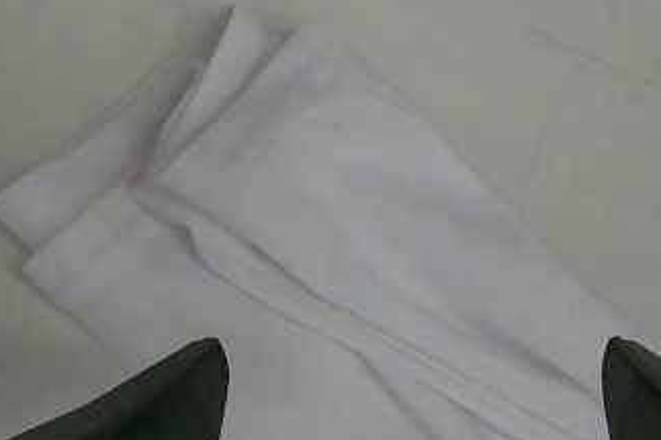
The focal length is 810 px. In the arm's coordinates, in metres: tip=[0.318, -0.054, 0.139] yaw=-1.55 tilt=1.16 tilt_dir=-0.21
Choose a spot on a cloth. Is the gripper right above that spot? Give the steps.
Cloth: pixel (267, 203)
Going straight down, the gripper lands at: (240, 394)
Gap right in the picture ≈ 0.006 m
Gap up in the picture ≈ 0.064 m
Picture right, in the arm's axes = (cos(yaw), sin(yaw)) = (cos(-1.55), sin(-1.55)) = (0.021, -1.000)
Picture up, in the arm's axes = (-sin(yaw), cos(yaw)) = (1.000, 0.021)
Move = gap right * picture right + gap up * picture up = 0.006 * (0.021, -1.000) + 0.064 * (1.000, 0.021) = (0.064, -0.005) m
New position = tip + move = (0.318, -0.054) + (0.064, -0.005) = (0.382, -0.059) m
Length of the move = sqrt(0.064^2 + (-0.005)^2) = 0.064 m
Lined up (within 0.02 m)? 0.064 >= 0.02, so no
